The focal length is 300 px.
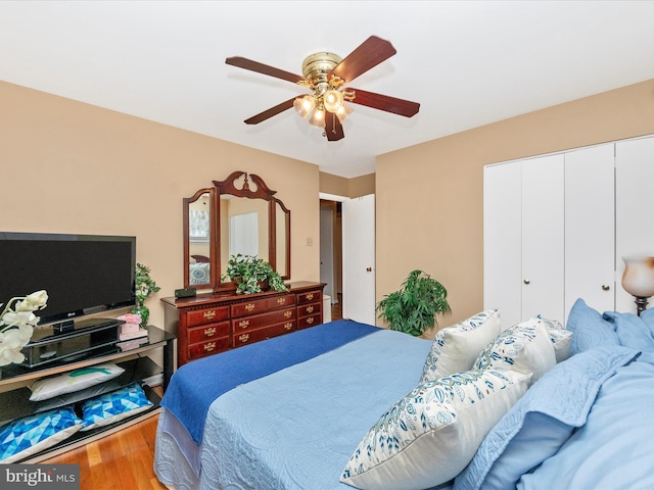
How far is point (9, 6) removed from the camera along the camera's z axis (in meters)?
1.51

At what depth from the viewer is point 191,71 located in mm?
2070

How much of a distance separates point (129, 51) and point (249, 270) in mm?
2128

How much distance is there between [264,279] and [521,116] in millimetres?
3068

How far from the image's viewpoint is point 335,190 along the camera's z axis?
4980 mm

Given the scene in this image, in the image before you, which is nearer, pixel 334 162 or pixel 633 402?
pixel 633 402

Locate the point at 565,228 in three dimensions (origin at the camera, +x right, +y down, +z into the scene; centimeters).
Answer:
(195, -14, 243)

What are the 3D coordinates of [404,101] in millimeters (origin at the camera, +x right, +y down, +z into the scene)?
(461, -857, 1776)

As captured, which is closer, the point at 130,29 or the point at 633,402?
the point at 633,402

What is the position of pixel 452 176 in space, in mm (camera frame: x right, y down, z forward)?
(1384, -763, 3289)

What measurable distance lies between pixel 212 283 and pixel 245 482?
2480 mm

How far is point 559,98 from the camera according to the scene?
8.20 ft

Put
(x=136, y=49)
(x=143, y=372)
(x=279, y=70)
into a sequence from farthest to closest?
(x=143, y=372)
(x=136, y=49)
(x=279, y=70)

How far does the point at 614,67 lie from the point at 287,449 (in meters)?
3.07

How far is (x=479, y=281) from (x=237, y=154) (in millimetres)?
3052

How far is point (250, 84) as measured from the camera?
7.30 feet

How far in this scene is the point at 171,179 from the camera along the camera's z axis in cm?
301

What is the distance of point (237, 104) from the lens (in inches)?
100

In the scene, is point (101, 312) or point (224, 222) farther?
point (224, 222)

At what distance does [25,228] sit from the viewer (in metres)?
2.26

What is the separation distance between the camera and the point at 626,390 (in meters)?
0.85

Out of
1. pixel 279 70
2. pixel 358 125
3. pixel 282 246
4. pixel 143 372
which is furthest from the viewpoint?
pixel 282 246

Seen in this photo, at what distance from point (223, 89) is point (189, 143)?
1052 millimetres
